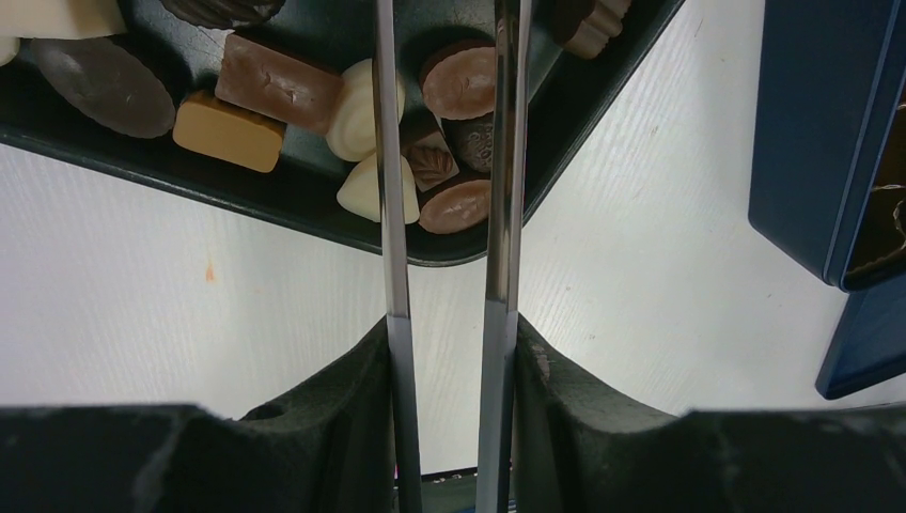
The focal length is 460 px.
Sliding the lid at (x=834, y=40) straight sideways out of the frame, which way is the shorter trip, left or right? right
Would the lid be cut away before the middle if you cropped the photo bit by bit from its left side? no
